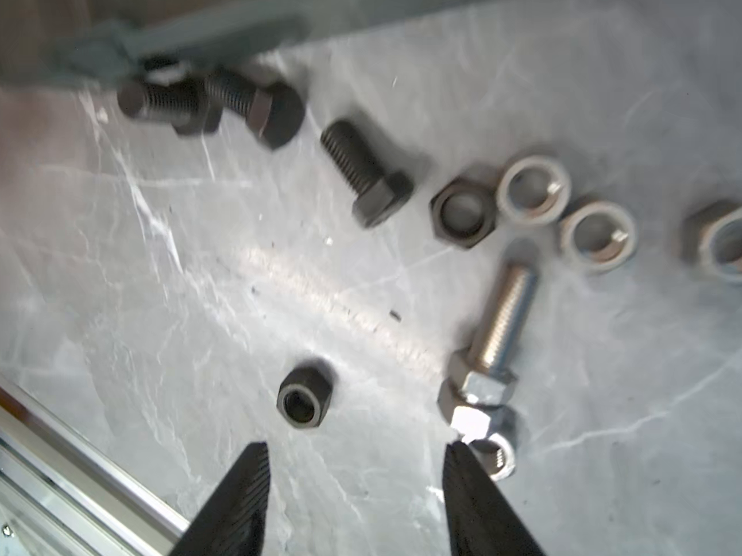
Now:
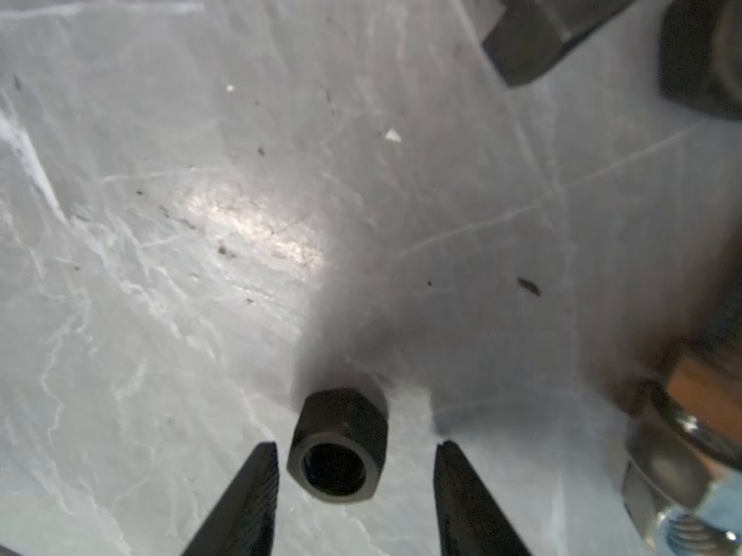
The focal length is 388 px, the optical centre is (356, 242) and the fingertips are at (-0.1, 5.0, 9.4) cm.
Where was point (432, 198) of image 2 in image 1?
[347, 270]
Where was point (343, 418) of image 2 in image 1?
[304, 378]
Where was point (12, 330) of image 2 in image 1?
[147, 326]
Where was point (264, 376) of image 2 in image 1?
[270, 358]
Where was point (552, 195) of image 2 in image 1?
[400, 272]
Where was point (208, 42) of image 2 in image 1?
[252, 197]
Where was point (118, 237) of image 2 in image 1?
[205, 281]
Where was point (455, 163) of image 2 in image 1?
[357, 255]
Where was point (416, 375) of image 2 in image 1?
[346, 361]
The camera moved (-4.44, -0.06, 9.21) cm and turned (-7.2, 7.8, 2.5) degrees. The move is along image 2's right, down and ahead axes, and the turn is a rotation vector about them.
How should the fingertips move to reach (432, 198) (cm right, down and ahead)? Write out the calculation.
Match in image 1: (347, 270)
Lens distortion: small
Without the rotation = (347, 270) rotated by (7.2, -7.8, -2.5) degrees = (294, 223)
Disparity in x = 294 − 432 = -138 px
Pixels from centre = 294 − 356 = -62 px
Depth = (focal length × move right − pixels from centre × move ahead) / disparity = (388 × (-4.44) − (-62) × 9.21) / (-138) = (-1722.72 − (-571.02)) / (-138) = -1151.7 / (-138) = 8.3 cm
Right of the camera = (x − centre x) × depth / focal length = (432 − 356) × 8.3 / 388 = 1.6 cm
Down from the camera = (y − centre y) × depth / focal length = (198 − 242) × 8.3 / 388 = -0.9 cm
From the fingertips = (right, down, depth) − fingertips = (1.6, -0.9, 8.3) − (-0.1, 5.0, 9.4) = (1.7, -5.9, -1.1) cm
Between the fingers? no
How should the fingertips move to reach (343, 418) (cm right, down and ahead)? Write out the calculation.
Match in image 1: (304, 378)
Lens distortion: small
Without the rotation = (304, 378) rotated by (7.2, -7.8, -2.5) degrees = (257, 331)
Disparity in y = 331 − 418 = -87 px
Pixels from centre = 331 − 242 = 89 px
Depth = (focal length × move down − pixels from centre × move ahead) / disparity = (388 × (-0.06) − 89 × 9.21) / (-87) = (-23.28 − 819.69) / (-87) = -842.97 / (-87) = 9.7 cm
Right of the camera ≈ -0.3 cm
Down from the camera ≈ 4.1 cm
From the fingertips = (right, down, depth) − fingertips = (-0.3, 4.1, 9.7) − (-0.1, 5.0, 9.4) = (-0.2, -0.9, 0.3) cm
Between the fingers? maybe
